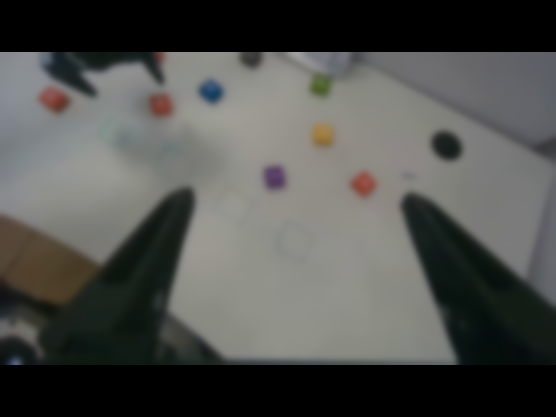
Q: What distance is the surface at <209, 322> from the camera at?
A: 0.399 m
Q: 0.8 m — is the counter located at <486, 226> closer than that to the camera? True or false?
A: true
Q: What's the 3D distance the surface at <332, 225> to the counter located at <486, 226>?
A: 0.273 m
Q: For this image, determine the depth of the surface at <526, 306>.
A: 0.074 m
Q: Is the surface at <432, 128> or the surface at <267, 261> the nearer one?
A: the surface at <267, 261>
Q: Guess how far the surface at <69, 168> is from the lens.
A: 0.439 m
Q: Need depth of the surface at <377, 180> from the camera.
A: 0.484 m
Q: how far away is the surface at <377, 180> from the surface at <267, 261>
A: 0.235 m
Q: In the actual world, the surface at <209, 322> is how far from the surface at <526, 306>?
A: 0.386 m
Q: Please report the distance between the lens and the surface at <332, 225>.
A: 0.454 m
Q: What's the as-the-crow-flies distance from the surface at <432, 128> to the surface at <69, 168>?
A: 0.628 m
